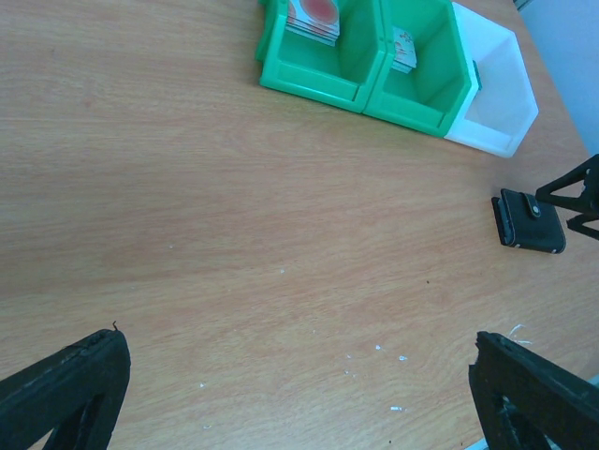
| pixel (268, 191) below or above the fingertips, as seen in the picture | Above |
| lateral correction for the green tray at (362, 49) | Right |
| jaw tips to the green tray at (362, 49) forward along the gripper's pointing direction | 37.7 centimeters |
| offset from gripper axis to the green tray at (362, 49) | Right by 6.7 centimeters, then up by 6.8 centimeters |
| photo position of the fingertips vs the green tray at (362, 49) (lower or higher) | Lower |
